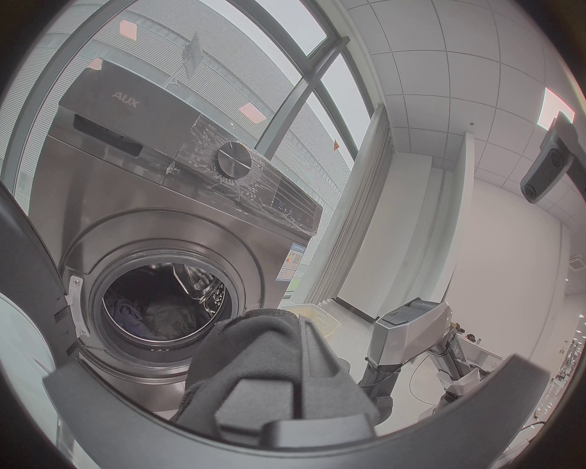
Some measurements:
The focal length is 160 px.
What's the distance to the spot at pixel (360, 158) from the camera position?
about 168.4 cm

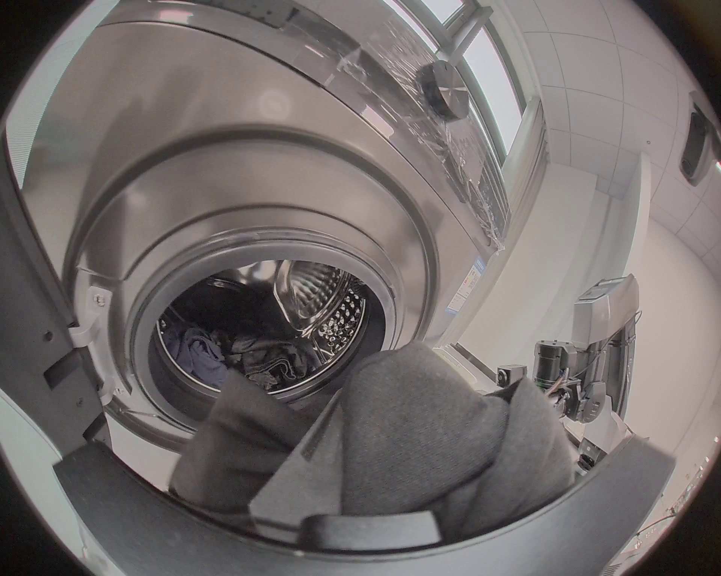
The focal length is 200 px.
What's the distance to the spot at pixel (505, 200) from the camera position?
about 26.3 cm

